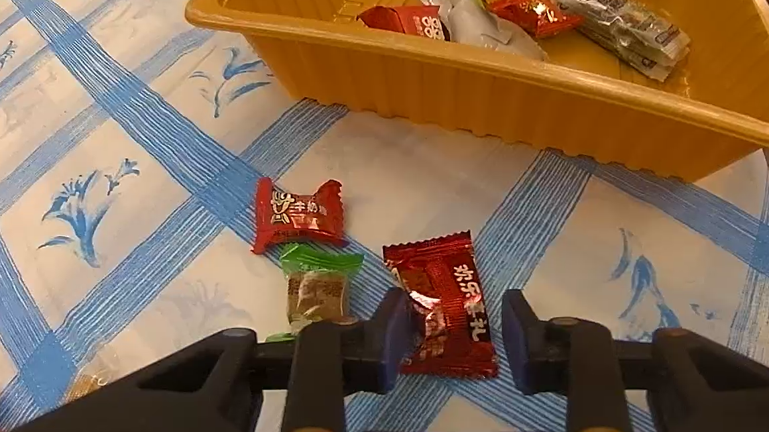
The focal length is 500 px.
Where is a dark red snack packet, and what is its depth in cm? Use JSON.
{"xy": [447, 303], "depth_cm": 15.7}
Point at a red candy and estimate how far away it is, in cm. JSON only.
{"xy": [298, 214], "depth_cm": 17.7}
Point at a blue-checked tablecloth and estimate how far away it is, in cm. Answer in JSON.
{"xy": [106, 91], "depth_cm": 23.2}
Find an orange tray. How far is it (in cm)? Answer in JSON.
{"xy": [537, 105], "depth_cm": 19.0}
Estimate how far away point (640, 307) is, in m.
0.180
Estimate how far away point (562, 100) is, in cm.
18.1
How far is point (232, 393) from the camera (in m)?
0.070
